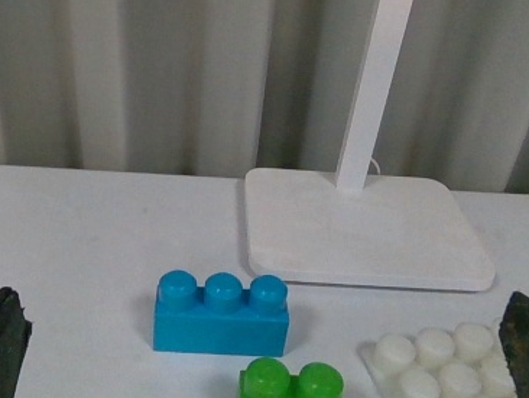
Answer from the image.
Q1. Identify whether the end effector should move up or down in the wrist image to point at the blue brick near column 221, row 317.
A1. down

Q2. From where this photo was taken, how far away is the blue brick near column 221, row 317, in mm?
A2. 406

